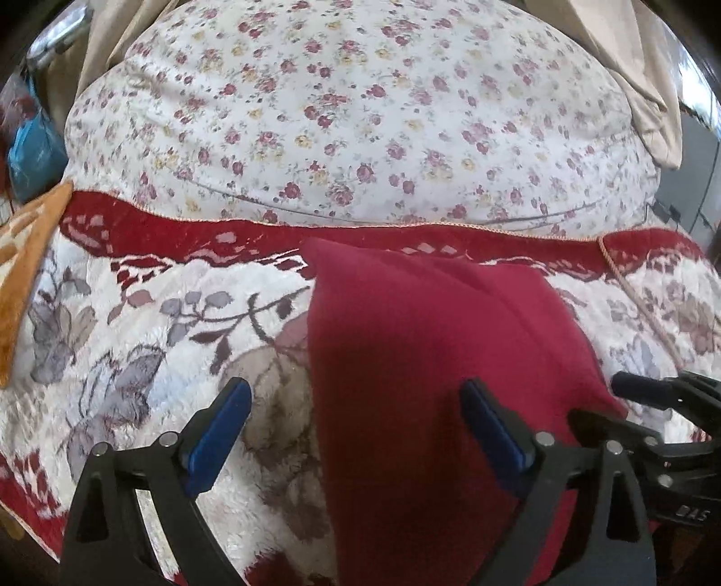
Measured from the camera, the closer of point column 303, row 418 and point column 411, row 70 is point column 303, row 418.
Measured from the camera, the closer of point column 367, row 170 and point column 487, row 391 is point column 487, row 391.
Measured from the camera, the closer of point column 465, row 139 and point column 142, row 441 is point column 142, row 441.
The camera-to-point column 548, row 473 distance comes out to 4.9 cm.
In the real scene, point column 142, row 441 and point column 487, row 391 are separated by 21.1 cm, point to point.
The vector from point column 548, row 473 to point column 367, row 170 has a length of 41.0 cm.
